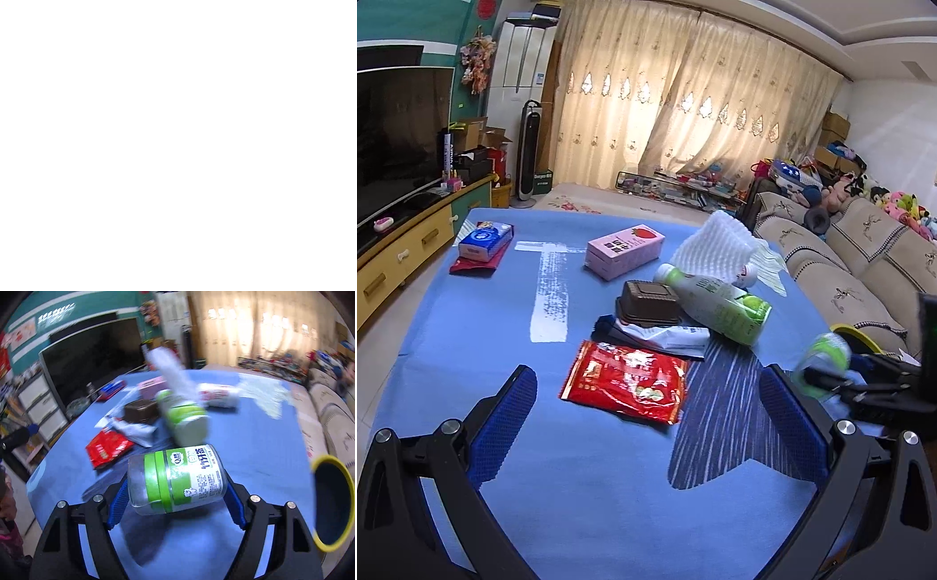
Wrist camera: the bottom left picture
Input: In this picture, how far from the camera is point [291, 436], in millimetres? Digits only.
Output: 188
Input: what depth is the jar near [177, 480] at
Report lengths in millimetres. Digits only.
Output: 87
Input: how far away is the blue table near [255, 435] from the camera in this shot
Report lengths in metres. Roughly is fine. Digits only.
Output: 0.21
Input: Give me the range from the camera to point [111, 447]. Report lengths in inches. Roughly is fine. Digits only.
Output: 9
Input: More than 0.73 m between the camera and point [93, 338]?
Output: yes
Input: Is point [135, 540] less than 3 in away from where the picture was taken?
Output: no
